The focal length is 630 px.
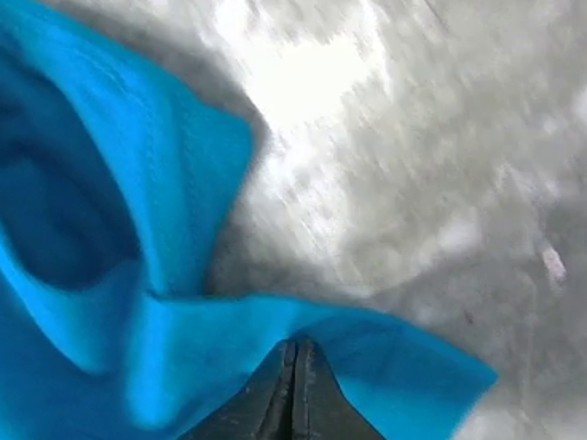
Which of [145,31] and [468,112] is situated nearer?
[468,112]

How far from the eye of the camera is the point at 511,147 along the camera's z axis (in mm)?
122

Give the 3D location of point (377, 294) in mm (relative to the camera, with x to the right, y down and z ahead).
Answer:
(19, 17, 141)

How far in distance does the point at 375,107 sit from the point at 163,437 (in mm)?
92

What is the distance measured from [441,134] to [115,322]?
0.275 feet

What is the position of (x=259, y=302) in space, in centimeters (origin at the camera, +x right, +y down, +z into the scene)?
(-0.8, 1.9, 14.0)

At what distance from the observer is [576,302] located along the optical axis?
12.5 cm

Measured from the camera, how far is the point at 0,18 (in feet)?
0.462

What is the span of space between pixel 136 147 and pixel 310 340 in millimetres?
56

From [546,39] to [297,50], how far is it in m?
0.048

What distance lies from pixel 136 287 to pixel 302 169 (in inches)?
1.82

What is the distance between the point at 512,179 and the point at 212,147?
62 millimetres

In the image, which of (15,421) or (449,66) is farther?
(15,421)

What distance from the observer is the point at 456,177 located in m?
0.127

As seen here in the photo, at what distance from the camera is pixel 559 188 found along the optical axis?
121 mm

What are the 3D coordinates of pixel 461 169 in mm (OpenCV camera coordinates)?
(34, -10, 126)

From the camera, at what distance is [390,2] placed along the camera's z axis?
0.123m

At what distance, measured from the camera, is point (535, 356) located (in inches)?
5.17

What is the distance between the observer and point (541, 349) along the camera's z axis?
0.130 meters

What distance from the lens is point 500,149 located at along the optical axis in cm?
12.3

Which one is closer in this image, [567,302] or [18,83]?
[567,302]
